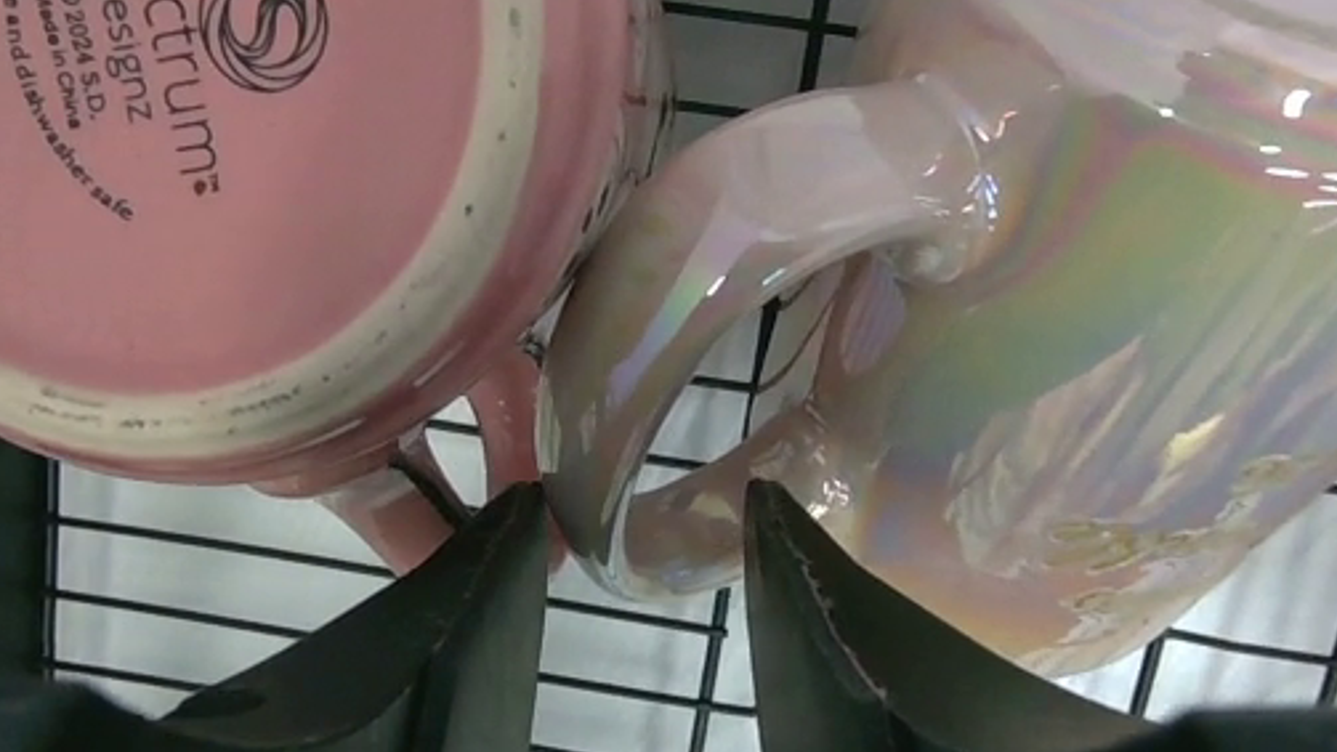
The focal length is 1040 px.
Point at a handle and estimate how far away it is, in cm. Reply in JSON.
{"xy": [820, 176], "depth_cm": 10.8}
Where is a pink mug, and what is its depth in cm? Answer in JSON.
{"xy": [224, 75], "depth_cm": 9.1}
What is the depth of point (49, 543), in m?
0.230
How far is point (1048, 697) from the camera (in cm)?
7.5
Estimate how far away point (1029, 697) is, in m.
0.075
